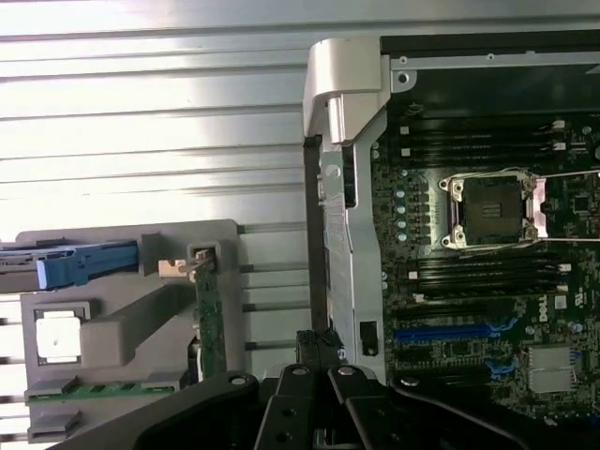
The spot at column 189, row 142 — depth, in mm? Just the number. 369
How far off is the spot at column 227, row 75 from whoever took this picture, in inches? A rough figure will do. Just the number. 14
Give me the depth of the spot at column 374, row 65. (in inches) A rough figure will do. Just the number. 8
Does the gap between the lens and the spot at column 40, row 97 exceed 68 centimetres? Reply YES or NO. NO.
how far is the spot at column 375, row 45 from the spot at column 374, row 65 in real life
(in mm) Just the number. 11
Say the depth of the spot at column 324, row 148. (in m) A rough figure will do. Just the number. 0.32
